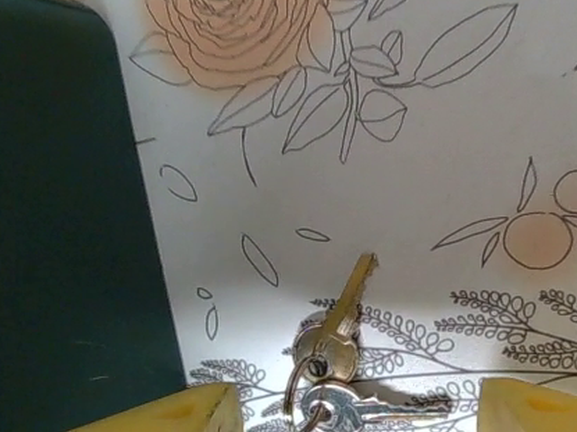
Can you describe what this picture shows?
A bunch of keys on a ring lies on a white surface decorated with line-drawn flowers and leaves, beside a large dark object, with yellow gripper fingers at the bottom corners.

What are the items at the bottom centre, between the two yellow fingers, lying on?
A white surface with plant drawings

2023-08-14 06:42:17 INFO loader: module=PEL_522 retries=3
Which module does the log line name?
PEL_522

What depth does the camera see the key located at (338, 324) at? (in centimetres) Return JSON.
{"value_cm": 11.1}

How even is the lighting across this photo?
It is uneven, with the lower part brighter than the greyer, shadowed area above.

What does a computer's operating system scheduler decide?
It decides which process or thread gets to run on the processor and when.

